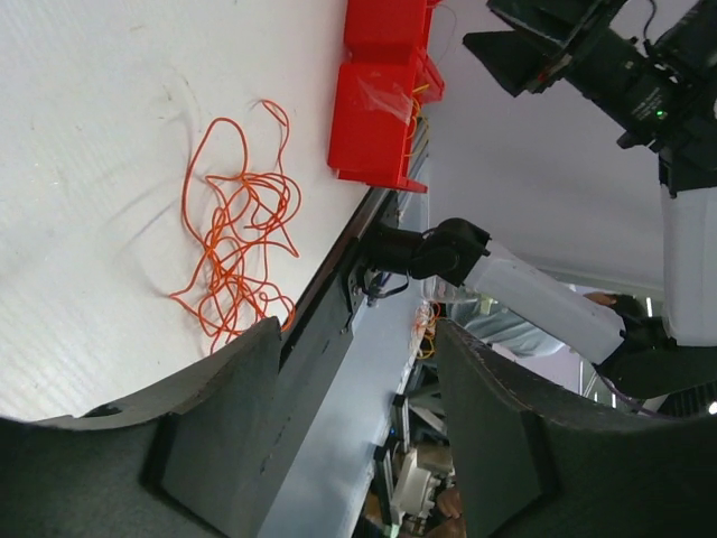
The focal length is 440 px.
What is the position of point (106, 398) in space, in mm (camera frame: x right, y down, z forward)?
(-141, 68, 241)

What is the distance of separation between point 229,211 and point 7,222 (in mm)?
145

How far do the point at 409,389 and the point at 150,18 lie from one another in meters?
1.004

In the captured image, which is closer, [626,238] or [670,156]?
[670,156]

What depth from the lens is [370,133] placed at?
0.425 meters

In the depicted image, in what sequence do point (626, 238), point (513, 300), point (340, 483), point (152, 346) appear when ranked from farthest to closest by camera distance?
point (626, 238), point (340, 483), point (513, 300), point (152, 346)

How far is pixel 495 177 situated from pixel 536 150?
0.290ft

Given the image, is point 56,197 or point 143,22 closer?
point 56,197

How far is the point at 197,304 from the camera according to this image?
298mm

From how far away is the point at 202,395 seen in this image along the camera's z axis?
8.2cm

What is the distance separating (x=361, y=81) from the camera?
0.423m

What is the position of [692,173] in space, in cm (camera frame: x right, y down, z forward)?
(31.9, -9.9, 41.8)

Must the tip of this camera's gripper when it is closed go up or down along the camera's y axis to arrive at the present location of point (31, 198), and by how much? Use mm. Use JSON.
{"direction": "up", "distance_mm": 50}

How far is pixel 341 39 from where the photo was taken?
0.424 meters

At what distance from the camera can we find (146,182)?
0.239m

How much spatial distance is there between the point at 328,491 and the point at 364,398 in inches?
6.14

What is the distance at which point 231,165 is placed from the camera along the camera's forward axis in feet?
0.997

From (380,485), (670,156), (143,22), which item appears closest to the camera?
(143,22)

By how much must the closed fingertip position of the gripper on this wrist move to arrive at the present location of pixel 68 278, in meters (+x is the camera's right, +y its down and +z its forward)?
(-0.138, -0.016, 0.057)

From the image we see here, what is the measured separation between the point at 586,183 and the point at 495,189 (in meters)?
0.157

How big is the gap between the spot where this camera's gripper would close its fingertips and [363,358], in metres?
0.552

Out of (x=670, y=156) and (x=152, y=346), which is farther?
(x=670, y=156)

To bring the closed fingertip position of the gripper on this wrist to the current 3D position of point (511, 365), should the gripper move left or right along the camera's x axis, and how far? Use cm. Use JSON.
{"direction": "right", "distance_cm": 3.5}

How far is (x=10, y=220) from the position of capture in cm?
17.8

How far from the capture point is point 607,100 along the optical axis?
1.394 ft

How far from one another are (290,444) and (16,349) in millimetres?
340

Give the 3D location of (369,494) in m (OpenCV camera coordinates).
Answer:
(0.017, 0.491, 0.982)
